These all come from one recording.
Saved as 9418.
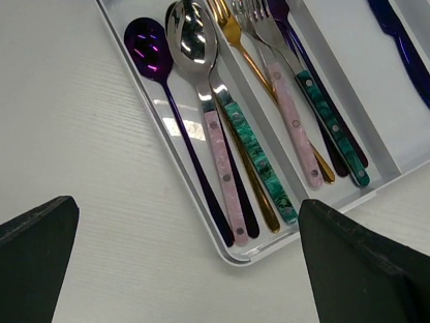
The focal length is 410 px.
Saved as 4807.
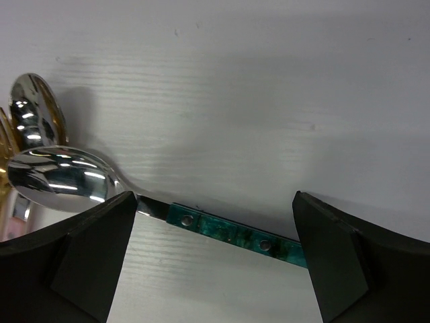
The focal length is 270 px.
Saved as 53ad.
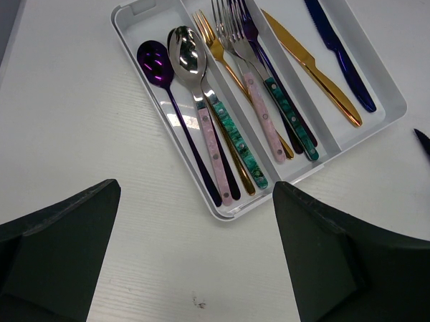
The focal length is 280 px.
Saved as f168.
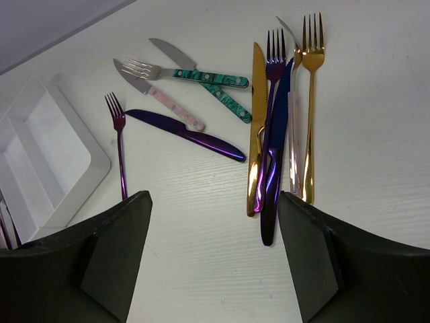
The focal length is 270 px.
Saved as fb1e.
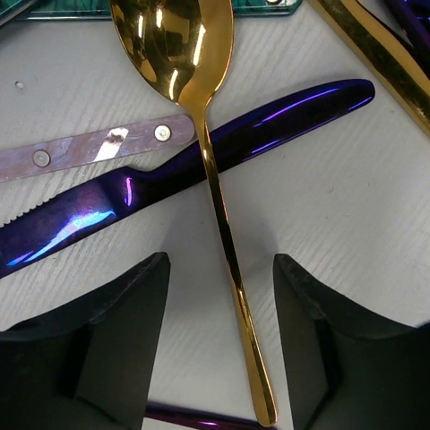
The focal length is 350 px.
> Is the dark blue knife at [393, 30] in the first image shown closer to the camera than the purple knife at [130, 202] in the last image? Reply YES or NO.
NO
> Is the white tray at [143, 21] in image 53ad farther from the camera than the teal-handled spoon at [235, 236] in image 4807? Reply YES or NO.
YES
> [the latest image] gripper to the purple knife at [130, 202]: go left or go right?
Left
